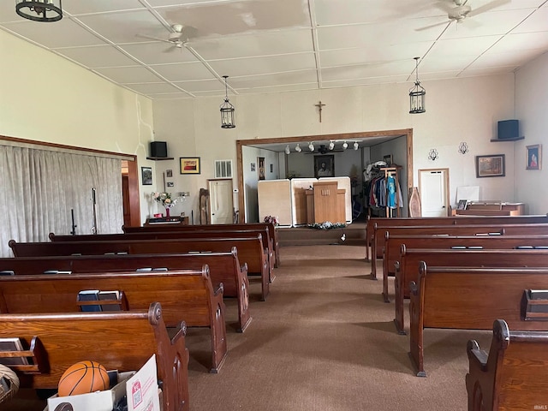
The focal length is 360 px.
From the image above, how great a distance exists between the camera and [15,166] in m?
4.93

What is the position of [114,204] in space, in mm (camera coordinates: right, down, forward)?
(-3154, -25, 7117)

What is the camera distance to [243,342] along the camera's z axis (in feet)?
10.6

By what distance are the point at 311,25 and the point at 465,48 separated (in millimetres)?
3003

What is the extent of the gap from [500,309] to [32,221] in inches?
226

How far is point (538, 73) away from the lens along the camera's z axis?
6.77 meters

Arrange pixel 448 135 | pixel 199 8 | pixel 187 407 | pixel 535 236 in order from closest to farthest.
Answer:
pixel 187 407 → pixel 535 236 → pixel 199 8 → pixel 448 135

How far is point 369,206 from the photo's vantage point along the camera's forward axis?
10523 millimetres

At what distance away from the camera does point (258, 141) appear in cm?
881

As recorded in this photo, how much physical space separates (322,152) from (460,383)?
9.69 metres

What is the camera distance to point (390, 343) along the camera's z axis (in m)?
3.12

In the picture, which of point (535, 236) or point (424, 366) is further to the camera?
point (535, 236)

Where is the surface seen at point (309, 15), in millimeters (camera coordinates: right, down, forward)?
(462, -2465, 4684)

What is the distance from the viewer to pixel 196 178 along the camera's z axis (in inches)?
355

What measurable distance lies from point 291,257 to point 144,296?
14.7 feet

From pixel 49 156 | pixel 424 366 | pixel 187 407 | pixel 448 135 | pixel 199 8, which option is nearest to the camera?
pixel 187 407

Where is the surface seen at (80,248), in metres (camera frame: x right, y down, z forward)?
(-2.31, 0.51, 4.29)

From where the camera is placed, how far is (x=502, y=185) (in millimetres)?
7895

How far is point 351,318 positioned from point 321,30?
3.94 m

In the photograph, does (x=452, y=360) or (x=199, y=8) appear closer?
(x=452, y=360)

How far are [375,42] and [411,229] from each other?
3.05 m

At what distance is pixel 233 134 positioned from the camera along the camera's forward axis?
349 inches
